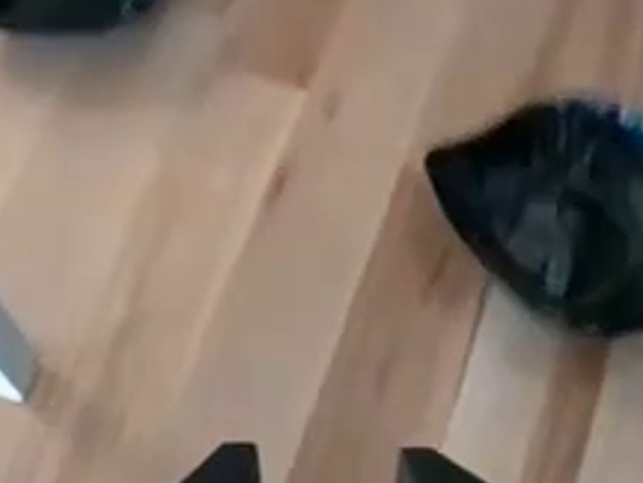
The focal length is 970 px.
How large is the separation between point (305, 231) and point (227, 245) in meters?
0.029

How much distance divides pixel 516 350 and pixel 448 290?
3.1cm

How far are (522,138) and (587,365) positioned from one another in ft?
0.269

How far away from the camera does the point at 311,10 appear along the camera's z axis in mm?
401

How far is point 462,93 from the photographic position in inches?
15.14

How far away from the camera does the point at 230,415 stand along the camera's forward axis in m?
0.318

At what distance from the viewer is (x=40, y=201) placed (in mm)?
354

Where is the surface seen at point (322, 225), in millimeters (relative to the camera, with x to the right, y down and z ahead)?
(0, -5, 354)

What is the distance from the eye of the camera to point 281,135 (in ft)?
1.219

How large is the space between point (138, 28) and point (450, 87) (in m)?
0.127

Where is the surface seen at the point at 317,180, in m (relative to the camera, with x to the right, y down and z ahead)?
(-0.003, -0.022, 0.363)

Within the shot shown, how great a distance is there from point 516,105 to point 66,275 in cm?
18.2

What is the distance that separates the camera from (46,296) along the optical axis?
335 millimetres

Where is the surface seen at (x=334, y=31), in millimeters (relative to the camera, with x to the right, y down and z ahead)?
(4, -83, 397)

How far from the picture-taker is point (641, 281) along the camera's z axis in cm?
32.1

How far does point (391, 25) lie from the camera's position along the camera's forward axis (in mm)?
399

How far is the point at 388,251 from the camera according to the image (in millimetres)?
350

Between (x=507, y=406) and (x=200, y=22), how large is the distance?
19.5cm
